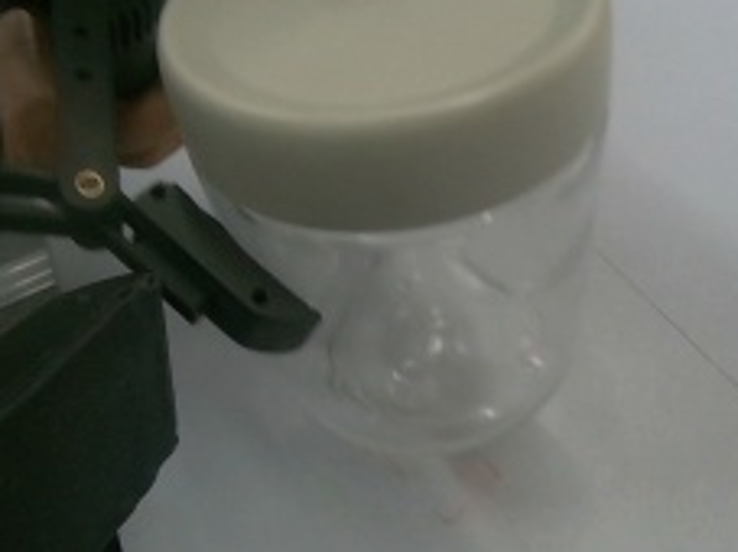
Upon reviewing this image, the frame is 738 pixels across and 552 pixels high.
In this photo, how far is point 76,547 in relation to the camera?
71 mm

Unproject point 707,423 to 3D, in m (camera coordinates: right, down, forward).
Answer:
(0.114, 0.050, 0.228)

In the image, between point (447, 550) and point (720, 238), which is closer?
point (447, 550)

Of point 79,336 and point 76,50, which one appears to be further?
point 76,50

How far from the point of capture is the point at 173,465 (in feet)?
0.847

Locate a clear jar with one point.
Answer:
(450, 336)

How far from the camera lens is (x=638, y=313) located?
0.857 feet

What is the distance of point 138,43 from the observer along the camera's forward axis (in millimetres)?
156

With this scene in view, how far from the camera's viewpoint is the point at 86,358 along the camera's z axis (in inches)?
2.89

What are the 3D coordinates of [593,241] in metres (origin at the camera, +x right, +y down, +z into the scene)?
(0.094, -0.014, 0.287)

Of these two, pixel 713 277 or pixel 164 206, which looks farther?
pixel 713 277

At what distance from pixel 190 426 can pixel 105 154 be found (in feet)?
0.497

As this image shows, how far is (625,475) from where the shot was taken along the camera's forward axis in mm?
223

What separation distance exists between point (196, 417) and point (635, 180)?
0.208 metres

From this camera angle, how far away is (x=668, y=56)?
0.357 meters

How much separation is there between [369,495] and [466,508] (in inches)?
1.28

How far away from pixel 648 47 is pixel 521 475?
0.836 ft

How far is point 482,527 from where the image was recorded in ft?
0.731
